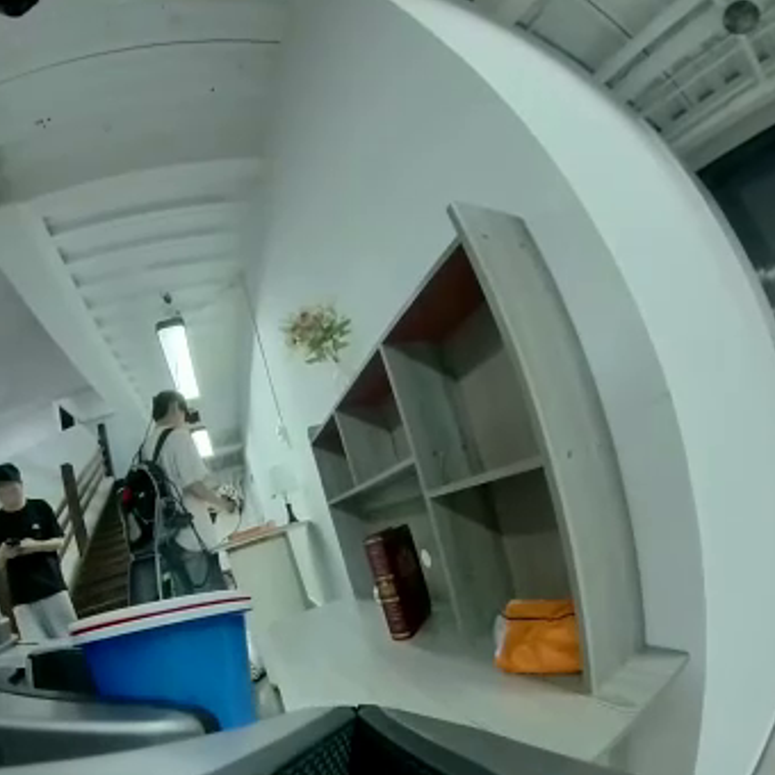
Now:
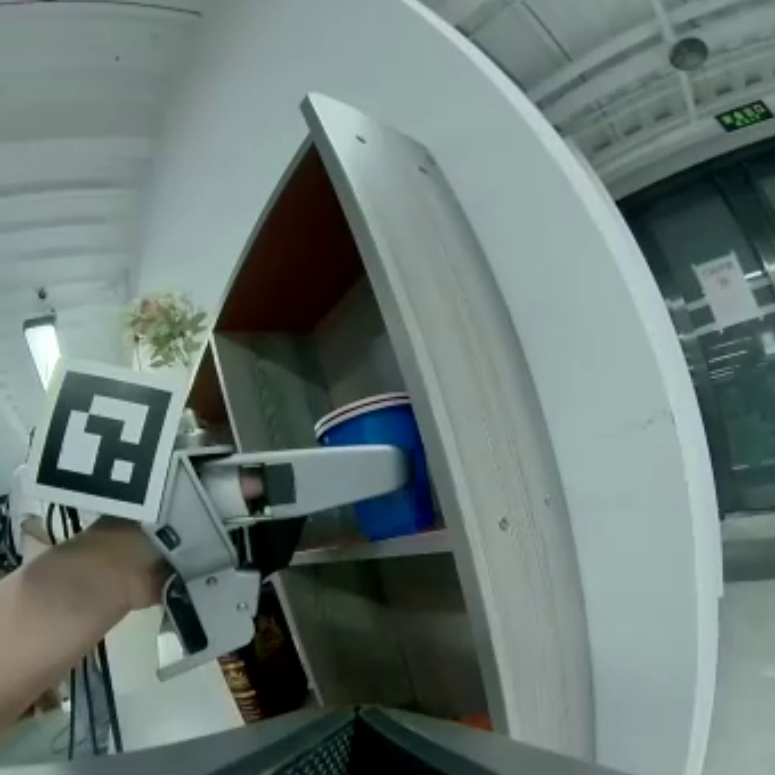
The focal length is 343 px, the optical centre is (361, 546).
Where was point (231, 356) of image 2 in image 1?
[395, 361]
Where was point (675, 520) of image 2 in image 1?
[674, 456]
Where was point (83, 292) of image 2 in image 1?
[205, 295]
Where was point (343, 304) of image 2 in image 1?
[467, 322]
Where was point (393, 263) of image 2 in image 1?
[509, 325]
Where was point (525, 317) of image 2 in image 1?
[585, 339]
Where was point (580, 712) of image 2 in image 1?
[626, 584]
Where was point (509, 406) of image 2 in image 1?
[573, 395]
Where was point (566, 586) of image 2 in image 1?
[611, 498]
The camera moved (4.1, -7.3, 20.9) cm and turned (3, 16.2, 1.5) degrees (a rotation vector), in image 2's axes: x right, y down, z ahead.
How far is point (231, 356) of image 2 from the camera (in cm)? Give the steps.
In image 1: (395, 361)
Lens distortion: too large to triangulate
Depth ≈ 35.7 cm
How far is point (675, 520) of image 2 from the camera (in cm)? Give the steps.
In image 1: (674, 456)
Lens distortion: too large to triangulate
Depth ≈ 18.2 cm
